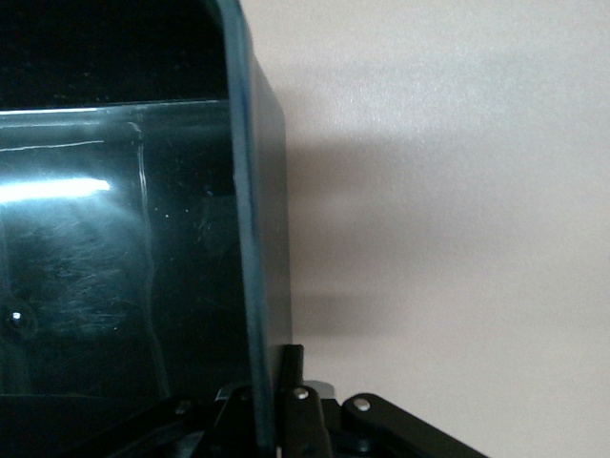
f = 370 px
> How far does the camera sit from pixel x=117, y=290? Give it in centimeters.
22.6 centimeters
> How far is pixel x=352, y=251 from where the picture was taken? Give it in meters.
0.215 meters
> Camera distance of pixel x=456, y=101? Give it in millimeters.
190 millimeters
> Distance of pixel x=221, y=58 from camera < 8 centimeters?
no
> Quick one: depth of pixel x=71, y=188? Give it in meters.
0.217 meters
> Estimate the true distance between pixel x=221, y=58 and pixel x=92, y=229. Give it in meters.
0.150 meters
